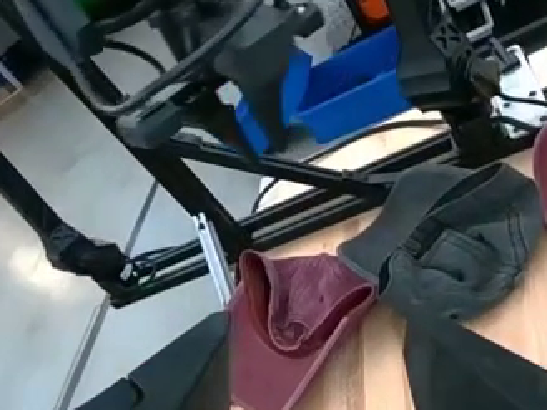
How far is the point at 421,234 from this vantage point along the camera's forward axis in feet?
2.03

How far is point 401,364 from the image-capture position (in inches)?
21.11

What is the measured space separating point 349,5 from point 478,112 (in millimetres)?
2242

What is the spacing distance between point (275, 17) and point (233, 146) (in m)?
0.12

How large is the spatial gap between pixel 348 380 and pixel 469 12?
6.554ft

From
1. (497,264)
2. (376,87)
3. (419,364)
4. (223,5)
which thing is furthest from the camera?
(376,87)

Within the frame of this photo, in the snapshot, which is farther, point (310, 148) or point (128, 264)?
point (310, 148)

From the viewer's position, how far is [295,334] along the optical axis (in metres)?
0.62

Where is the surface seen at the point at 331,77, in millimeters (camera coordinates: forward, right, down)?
(2708, 288, -631)

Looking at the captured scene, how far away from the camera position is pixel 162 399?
0.216 ft

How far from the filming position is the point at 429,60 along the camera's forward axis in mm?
584

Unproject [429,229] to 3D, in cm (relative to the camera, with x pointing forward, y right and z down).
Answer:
(61.0, 17.7, 2.9)

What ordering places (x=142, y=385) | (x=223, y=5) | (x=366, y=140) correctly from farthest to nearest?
(x=366, y=140) > (x=223, y=5) > (x=142, y=385)

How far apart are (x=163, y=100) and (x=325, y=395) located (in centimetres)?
35.6

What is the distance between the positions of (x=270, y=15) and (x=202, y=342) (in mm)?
314

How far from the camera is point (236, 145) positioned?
45.5 cm

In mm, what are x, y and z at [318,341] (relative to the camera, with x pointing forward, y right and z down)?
(599, 51, 154)

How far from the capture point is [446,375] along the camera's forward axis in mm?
84

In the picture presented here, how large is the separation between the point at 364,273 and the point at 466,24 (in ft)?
6.29

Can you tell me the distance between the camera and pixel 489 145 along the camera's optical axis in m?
0.65

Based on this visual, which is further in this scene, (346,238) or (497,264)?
(346,238)

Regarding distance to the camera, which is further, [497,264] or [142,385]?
[497,264]

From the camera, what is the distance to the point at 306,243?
0.76m
